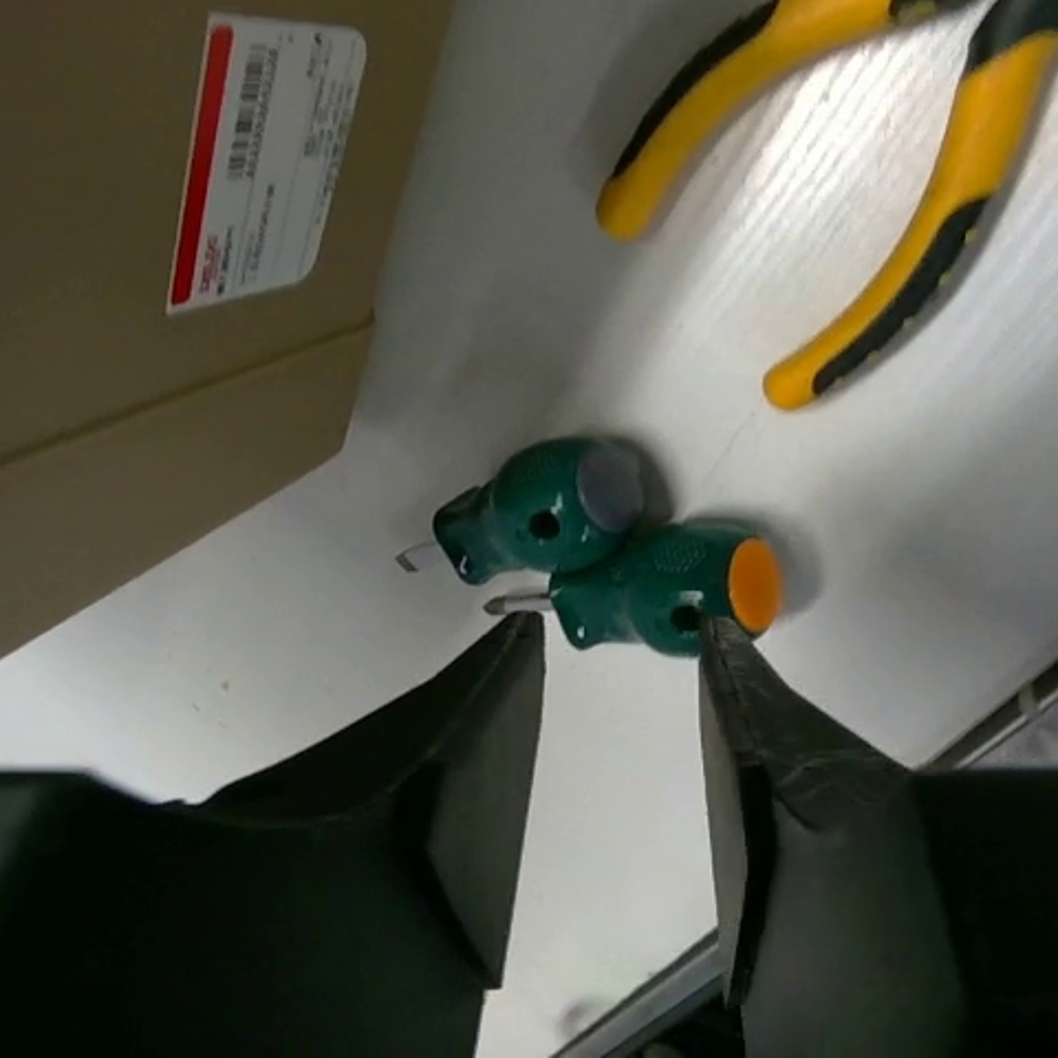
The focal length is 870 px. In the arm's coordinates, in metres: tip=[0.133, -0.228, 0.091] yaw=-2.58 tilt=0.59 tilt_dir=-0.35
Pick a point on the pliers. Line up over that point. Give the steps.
Pliers: pixel (1015, 45)
Spot straight below the gripper: (754, 478)
Error right in the image ≈ 0.047 m
Error up in the image ≈ 0.093 m
Image right, in the arm's axes = (cos(yaw), sin(yaw)) = (cos(-2.58), sin(-2.58)) = (-0.846, -0.533)
Image up, in the arm's axes = (-sin(yaw), cos(yaw)) = (0.533, -0.846)
Move = error right × image right + error up × image up = 0.047 × (-0.846, -0.533) + 0.093 × (0.533, -0.846) = (0.010, -0.104) m
Goal = tip + move = (0.133, -0.228) + (0.010, -0.104) = (0.143, -0.332) m
Length of the move = √(0.010² + (-0.104)²) = 0.104 m
Lined up to begin with (within 0.02 m)? 0.104 ≥ 0.02, so no
